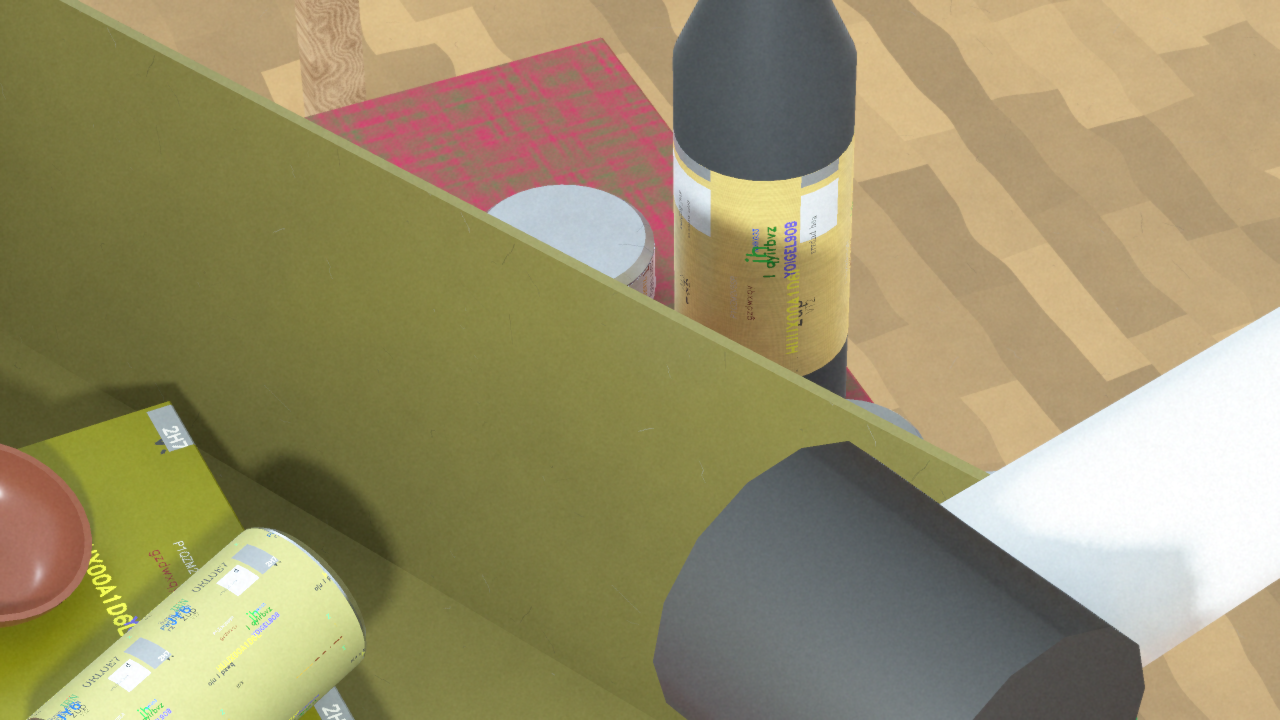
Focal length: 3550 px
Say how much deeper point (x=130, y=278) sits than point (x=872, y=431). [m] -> 0.28 m
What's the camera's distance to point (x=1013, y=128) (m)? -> 2.88 m
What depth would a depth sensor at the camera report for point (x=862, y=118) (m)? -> 2.90 m
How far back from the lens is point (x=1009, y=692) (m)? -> 0.73 m
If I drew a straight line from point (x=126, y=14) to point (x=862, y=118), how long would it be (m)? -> 0.64 m
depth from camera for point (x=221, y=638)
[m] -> 1.28 m
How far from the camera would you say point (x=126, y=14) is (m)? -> 3.02 m
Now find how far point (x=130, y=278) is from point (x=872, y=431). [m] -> 0.41 m
